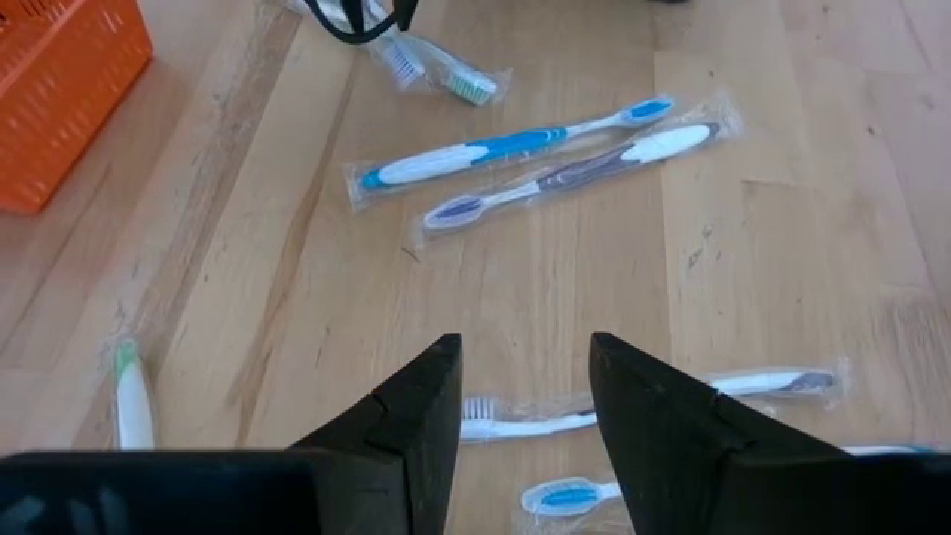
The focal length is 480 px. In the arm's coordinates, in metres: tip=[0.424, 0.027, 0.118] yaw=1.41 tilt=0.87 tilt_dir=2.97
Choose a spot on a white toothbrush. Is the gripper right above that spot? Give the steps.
White toothbrush: pixel (516, 427)
Where the gripper would land: (499, 439)
Error right in the picture ≈ 0.008 m
Error up in the picture ≈ 0.005 m
Picture right, in the arm's axes = (cos(yaw), sin(yaw)) = (cos(1.41), sin(1.41)) = (0.160, 0.987)
Picture up, in the arm's axes = (-sin(yaw), cos(yaw)) = (-0.987, 0.160)
Move = error right · picture right + error up · picture up = 0.008 · (0.160, 0.987) + 0.005 · (-0.987, 0.160) = (-0.004, 0.009) m
Goal = tip + move = (0.424, 0.027) + (-0.004, 0.009) = (0.420, 0.036) m
Length of the move = √((-0.004)² + 0.009²) = 0.010 m
Lined up (within 0.02 m)? 0.010 < 0.02, so yes
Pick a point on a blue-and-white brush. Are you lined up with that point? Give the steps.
Blue-and-white brush: pixel (505, 150)
Where the gripper would land: (499, 439)
Error right in the picture ≈ 0.006 m
Error up in the picture ≈ 0.153 m
Picture right, in the arm's axes = (cos(yaw), sin(yaw)) = (cos(1.41), sin(1.41)) = (0.160, 0.987)
Picture up, in the arm's axes = (-sin(yaw), cos(yaw)) = (-0.987, 0.160)
Move = error right · picture right + error up · picture up = 0.006 · (0.160, 0.987) + 0.153 · (-0.987, 0.160) = (-0.150, 0.030) m
Goal = tip + move = (0.424, 0.027) + (-0.150, 0.030) = (0.274, 0.057) m
Length of the move = √((-0.150)² + 0.030²) = 0.153 m
Lined up (within 0.02 m)? 0.153 ≥ 0.02, so no
